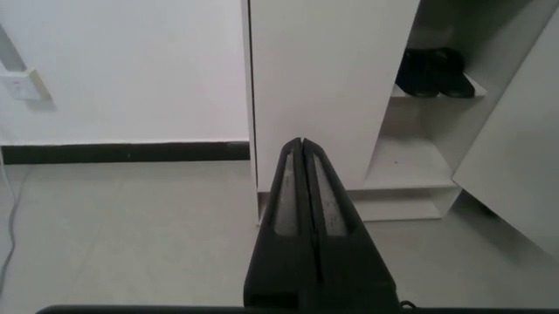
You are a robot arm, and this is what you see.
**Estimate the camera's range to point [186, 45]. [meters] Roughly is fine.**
About 0.66m.

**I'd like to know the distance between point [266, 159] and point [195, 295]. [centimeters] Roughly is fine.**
About 32cm.

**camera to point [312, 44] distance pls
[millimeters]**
I'd estimate 411mm.

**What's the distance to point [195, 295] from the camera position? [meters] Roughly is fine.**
0.60m from the camera.

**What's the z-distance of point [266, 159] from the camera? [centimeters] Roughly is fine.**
I'd estimate 55cm.

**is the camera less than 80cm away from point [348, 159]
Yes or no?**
yes

